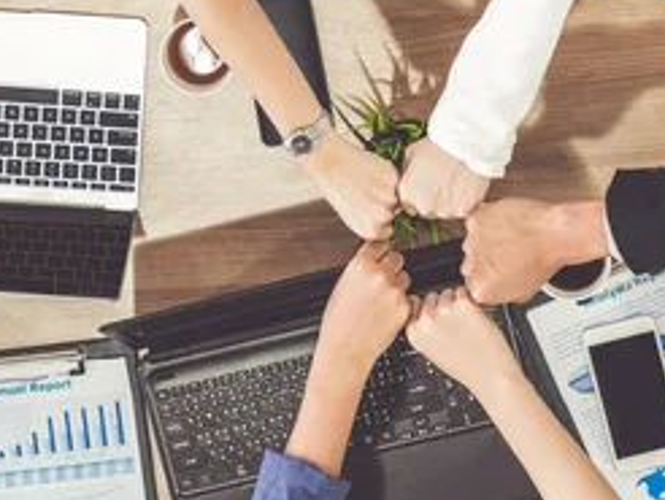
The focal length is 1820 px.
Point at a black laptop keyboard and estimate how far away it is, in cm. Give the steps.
Position in the image: (271, 406)
Edge pixels: (160, 433), (469, 393)
Size in the image = sqrt((469 - 160)^2 + (433 - 393)^2) = 312 px
True size ≈ 31.1 cm
Distance = focal length * true size / size in the image = 1820 * 31.1 / 312 = 181.4 cm
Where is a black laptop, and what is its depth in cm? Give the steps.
Position in the image: (255, 406)
Edge pixels: (104, 331), (520, 466)
Size in the image = sqrt((520 - 104)^2 + (466 - 331)^2) = 437 px
True size ≈ 43.9 cm
Distance = focal length * true size / size in the image = 1820 * 43.9 / 437 = 182.8 cm
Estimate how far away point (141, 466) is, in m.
1.838
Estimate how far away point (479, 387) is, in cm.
177.8
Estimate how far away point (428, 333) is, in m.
1.774
